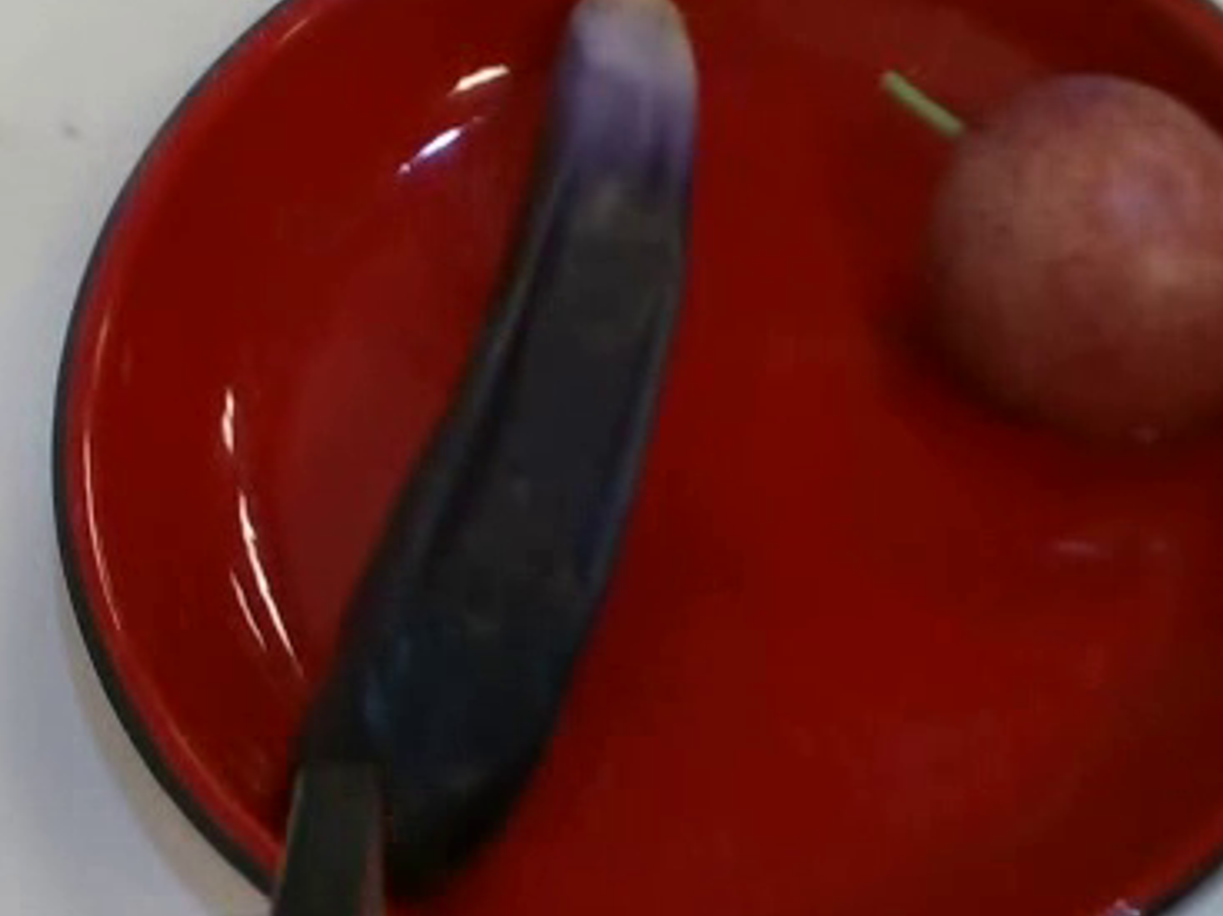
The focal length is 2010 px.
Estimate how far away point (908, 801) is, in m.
0.356
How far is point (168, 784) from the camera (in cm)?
34.8
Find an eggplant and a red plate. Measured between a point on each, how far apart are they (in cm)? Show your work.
Eggplant: at (471, 611), depth ~ 34.3 cm
Red plate: at (948, 677), depth ~ 36.5 cm
Offset across the image ~ 8.7 cm
Depth offset = 36.5 - 34.3 = 2.2 cm
Distance = sqrt(offset across the image**2 + depth offset**2) = sqrt(8.7**2 + 2.2**2) = 9.0 cm
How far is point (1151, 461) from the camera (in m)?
0.375
